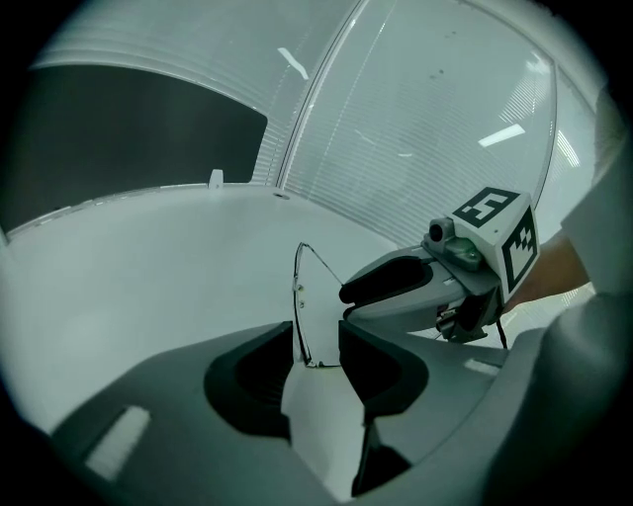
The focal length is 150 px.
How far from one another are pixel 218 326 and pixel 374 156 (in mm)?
700

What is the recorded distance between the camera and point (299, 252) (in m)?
0.266

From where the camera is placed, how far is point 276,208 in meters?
0.416

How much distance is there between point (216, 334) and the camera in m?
0.108

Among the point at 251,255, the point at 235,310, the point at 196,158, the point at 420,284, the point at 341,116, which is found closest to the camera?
the point at 420,284

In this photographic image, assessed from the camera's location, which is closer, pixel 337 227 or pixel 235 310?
pixel 235 310

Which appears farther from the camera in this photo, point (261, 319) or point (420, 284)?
point (261, 319)

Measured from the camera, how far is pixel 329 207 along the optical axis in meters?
0.669

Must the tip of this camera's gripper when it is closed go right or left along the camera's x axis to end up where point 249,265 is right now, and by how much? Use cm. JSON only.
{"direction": "left", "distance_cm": 10.0}

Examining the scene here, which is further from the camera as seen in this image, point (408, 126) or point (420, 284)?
point (408, 126)

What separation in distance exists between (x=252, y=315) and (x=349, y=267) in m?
0.198

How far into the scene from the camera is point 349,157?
0.568 meters

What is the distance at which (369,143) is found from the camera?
1.705ft

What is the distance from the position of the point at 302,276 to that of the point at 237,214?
205 millimetres

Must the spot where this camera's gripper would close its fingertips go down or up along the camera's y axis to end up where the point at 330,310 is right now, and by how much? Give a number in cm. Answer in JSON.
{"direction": "down", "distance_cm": 2.4}

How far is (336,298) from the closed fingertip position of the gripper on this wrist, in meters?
0.096

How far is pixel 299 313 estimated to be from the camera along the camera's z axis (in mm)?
162

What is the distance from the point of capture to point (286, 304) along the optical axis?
0.166 m

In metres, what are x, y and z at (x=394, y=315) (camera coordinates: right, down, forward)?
(0.056, 0.048, 0.097)

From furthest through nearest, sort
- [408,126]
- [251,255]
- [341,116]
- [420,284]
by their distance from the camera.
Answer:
[341,116] > [408,126] > [251,255] > [420,284]

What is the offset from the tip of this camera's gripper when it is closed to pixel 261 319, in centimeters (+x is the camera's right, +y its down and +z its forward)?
(-6.5, 1.7, 2.9)

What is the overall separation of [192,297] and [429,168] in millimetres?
765

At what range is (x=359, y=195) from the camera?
23.78 inches

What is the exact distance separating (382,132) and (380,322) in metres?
0.691

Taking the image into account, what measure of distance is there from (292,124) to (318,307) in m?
0.744

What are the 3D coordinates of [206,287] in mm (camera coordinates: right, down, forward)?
(-122, 40, 140)

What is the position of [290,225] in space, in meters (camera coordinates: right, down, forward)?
(-0.064, -0.059, 0.347)
